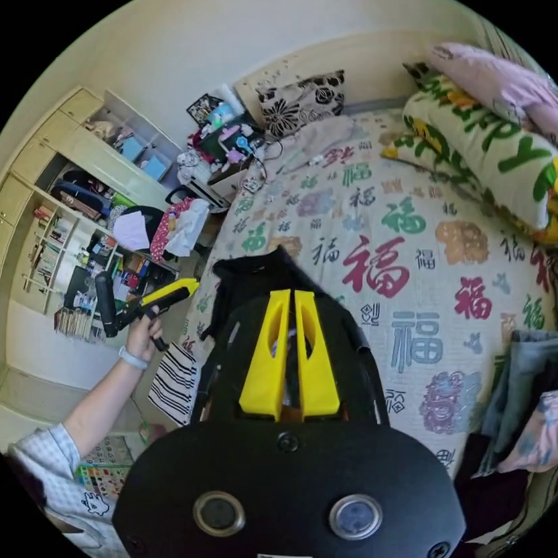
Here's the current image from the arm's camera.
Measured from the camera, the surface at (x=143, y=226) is 1.175 meters away.
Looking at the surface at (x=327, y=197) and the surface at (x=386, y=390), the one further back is the surface at (x=327, y=197).
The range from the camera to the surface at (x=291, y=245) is 0.624 meters.
